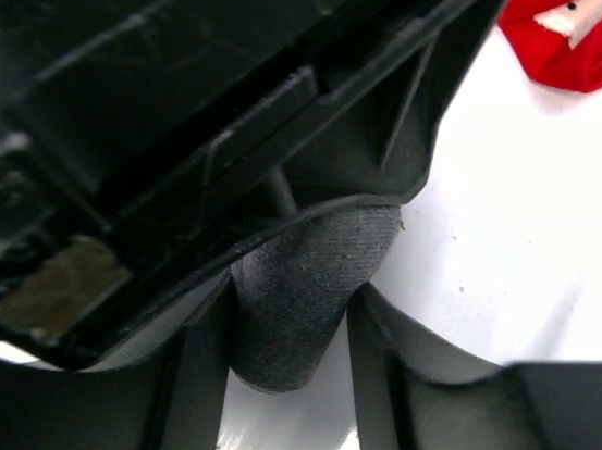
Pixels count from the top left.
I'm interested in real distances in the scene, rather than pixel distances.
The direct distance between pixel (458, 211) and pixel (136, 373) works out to 12.9 cm.
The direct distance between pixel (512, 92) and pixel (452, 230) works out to 5.9 cm.
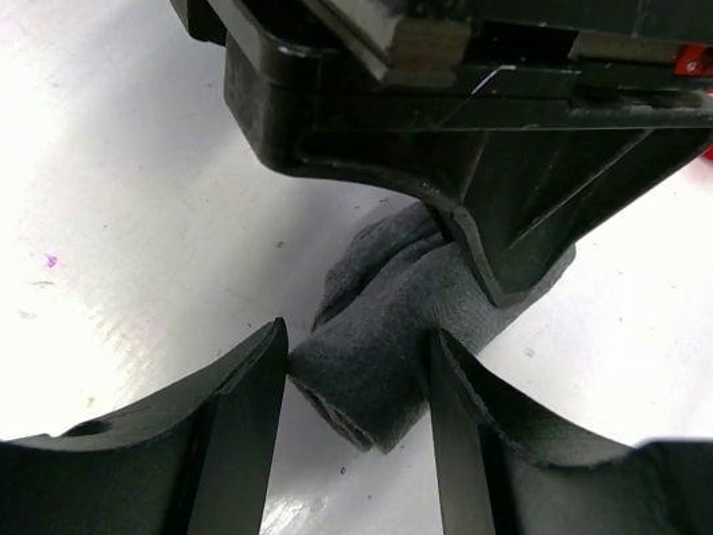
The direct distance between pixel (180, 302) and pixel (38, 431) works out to 5.4 cm.
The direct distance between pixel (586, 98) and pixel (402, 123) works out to 3.9 cm.
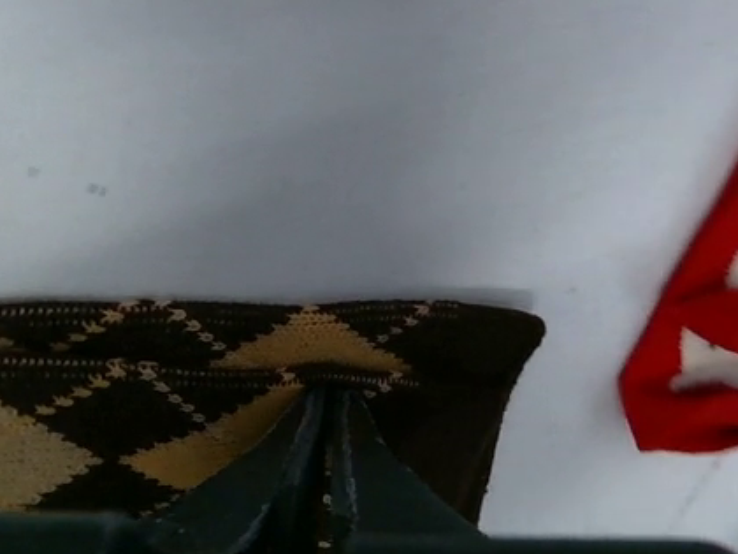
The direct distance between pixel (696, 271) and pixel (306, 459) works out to 12.8 cm.
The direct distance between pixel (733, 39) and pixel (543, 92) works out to 5.4 cm.
